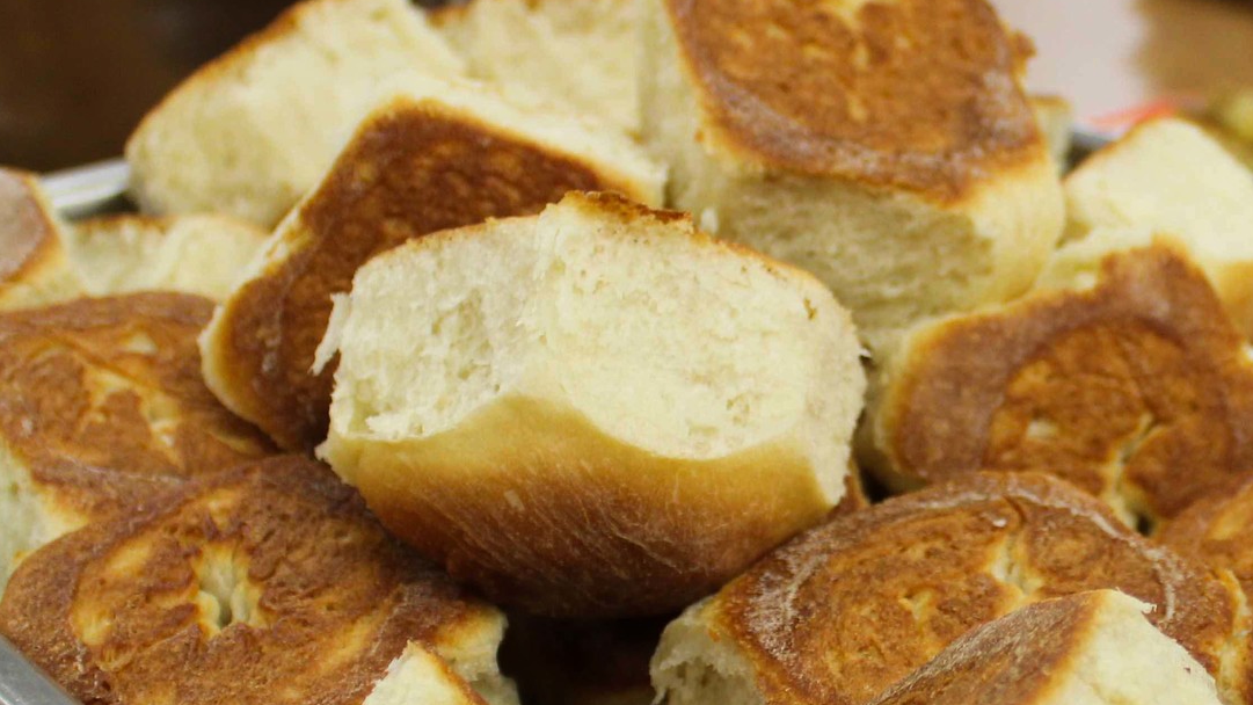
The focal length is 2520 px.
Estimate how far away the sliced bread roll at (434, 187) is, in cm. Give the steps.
Endpoints: (220, 398), (603, 129)
Actual size ≈ 9.8 cm
Size in pixels = √((603 - 220)² + (398 - 129)²) = 468 px
Depth = focal length · actual size / size in pixels = 2520 · 9.8 / 468 = 52.8 cm
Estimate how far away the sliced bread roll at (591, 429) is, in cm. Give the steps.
Endpoints: (331, 402), (863, 402)
Actual size ≈ 9.9 cm
Size in pixels = 863 - 331 = 532 px
Depth = focal length · actual size / size in pixels = 2520 · 9.9 / 532 = 46.9 cm
